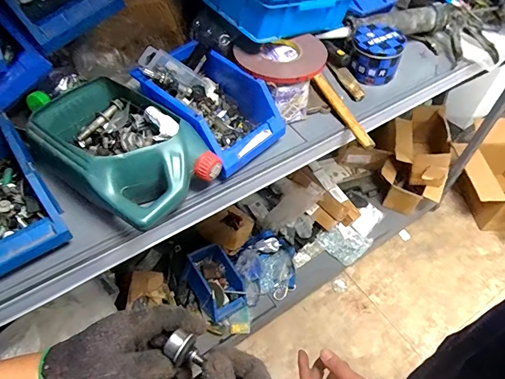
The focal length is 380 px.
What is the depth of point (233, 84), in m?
0.643
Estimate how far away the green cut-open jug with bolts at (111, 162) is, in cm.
62.1
